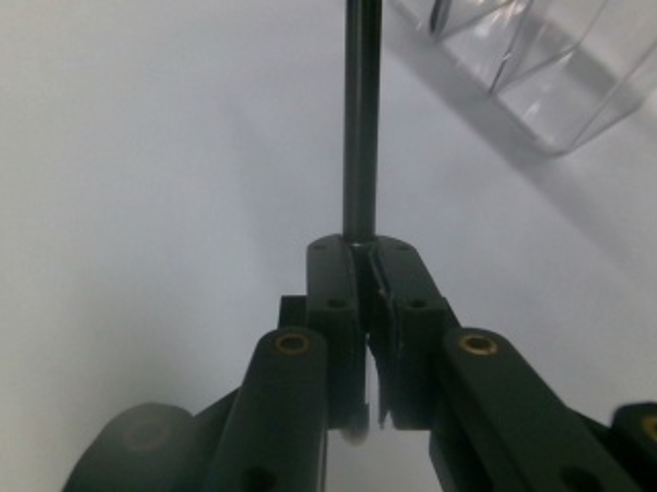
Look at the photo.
Input: Who's farther from the camera here, pixel (x=189, y=349) or the stick located at (x=360, y=113)?
(1) pixel (x=189, y=349)
(2) the stick located at (x=360, y=113)
Output: (1)
Input: How long would a straight line from the holder located at (x=563, y=62) to pixel (x=635, y=288) be?
(1) 13.5 centimetres
(2) 5.8 centimetres
(3) 8.9 centimetres
Output: (3)
Input: Tell which is farther away: the holder located at (x=563, y=62) or pixel (x=27, y=199).
(1) pixel (x=27, y=199)
(2) the holder located at (x=563, y=62)
Output: (1)
Input: What's the straight distance from the stick located at (x=360, y=113) over to pixel (x=647, y=456)?
(1) 6.6 centimetres
(2) 12.8 centimetres
Output: (1)
Input: Hey, which is nearer the camera, pixel (x=608, y=25) or pixel (x=635, y=288)?
(1) pixel (x=608, y=25)
(2) pixel (x=635, y=288)
Output: (1)
Input: camera to pixel (x=327, y=189) distance pls
(1) 80.5 centimetres
(2) 39.2 centimetres
(3) 19.1 centimetres
(4) 9.3 centimetres
Output: (3)
Input: Could you check if pixel (x=165, y=322) is closer to the camera than 10 centimetres?
(1) No
(2) Yes
Output: (1)
Input: Straight-line distance, pixel (x=327, y=189) to pixel (x=608, y=25)?
(1) 6.7 centimetres
(2) 18.6 centimetres
(3) 11.2 centimetres
(4) 4.0 centimetres
Output: (3)
